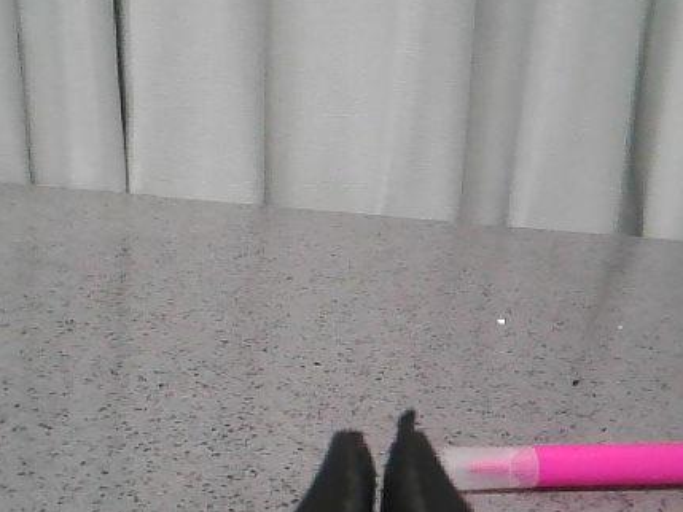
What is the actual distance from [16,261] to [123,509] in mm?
251

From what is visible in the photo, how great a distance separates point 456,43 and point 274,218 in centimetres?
18.8

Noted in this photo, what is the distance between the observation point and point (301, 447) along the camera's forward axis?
30.8 centimetres

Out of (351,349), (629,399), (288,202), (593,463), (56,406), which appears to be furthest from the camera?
(288,202)

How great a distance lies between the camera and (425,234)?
59.1 cm

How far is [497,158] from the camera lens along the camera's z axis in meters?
0.636

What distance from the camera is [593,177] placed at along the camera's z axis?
2.056 ft

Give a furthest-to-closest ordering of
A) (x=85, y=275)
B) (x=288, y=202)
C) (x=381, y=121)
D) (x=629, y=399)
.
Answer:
(x=288, y=202)
(x=381, y=121)
(x=85, y=275)
(x=629, y=399)

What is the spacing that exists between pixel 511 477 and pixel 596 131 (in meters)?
0.397

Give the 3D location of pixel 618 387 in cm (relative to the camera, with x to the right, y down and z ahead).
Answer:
(13.5, 6.4, 37.8)

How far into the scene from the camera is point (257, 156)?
62.1cm

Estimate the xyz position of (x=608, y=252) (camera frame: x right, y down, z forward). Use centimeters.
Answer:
(20.4, -0.3, 59.0)

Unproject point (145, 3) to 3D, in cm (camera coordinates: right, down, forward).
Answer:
(-13.9, -17.9, 57.1)

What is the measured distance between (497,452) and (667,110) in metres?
0.425

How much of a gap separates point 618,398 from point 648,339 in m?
0.085

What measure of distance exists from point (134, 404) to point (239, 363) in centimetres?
5.7

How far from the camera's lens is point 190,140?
1.994ft

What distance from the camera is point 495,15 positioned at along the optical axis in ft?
1.985

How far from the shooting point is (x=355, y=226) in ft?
1.942

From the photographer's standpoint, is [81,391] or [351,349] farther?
[351,349]

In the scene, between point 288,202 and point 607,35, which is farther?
point 288,202

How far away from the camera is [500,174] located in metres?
0.638

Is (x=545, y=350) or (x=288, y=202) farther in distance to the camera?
(x=288, y=202)
